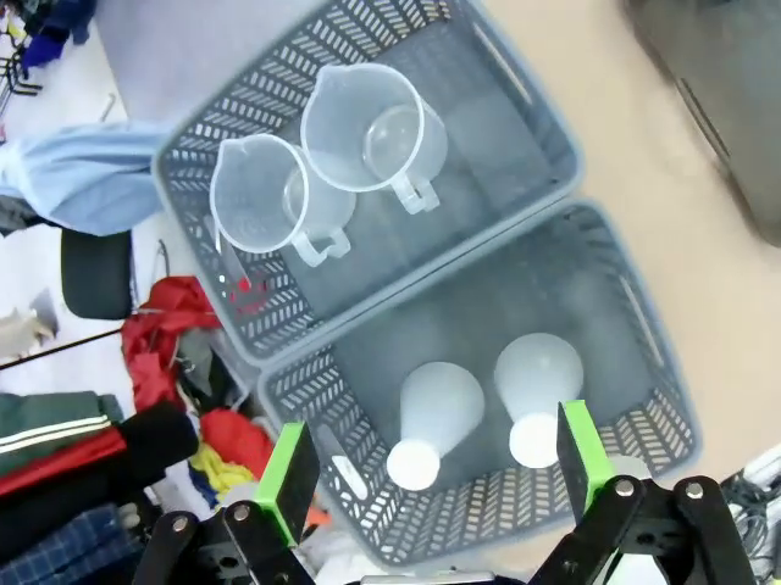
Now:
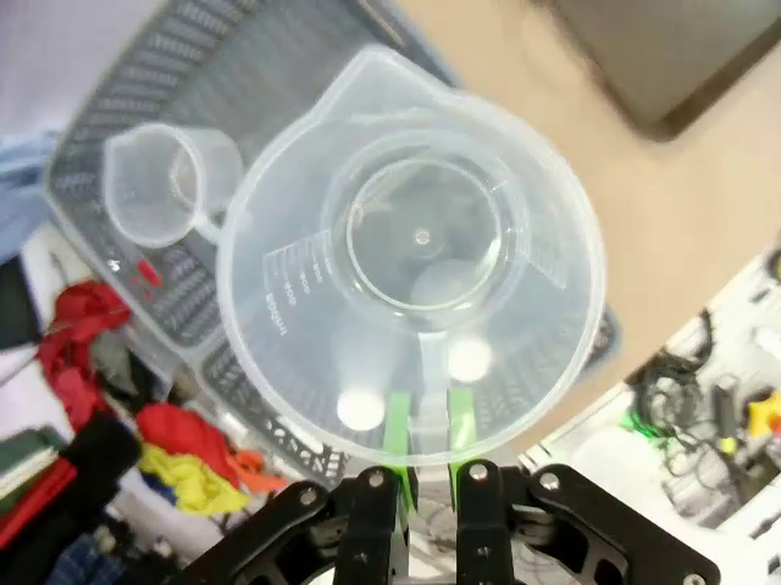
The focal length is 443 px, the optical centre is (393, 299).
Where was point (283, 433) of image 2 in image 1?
[330, 469]
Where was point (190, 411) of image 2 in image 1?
[258, 426]
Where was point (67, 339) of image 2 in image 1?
[155, 324]
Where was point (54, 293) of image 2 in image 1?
[153, 278]
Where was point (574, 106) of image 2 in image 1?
[694, 197]
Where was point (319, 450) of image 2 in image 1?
[362, 496]
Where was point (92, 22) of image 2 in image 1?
[241, 32]
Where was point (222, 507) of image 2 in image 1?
hidden
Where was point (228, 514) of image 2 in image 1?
hidden
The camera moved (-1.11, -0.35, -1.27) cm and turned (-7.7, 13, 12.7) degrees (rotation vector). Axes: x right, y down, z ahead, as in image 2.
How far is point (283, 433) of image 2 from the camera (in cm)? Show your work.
Match in image 1: (330, 469)
Lens distortion: too large to triangulate
Depth ~ 39.7 cm
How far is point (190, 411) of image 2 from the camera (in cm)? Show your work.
Match in image 1: (258, 426)
Lens distortion: too large to triangulate
Depth ~ 140.6 cm
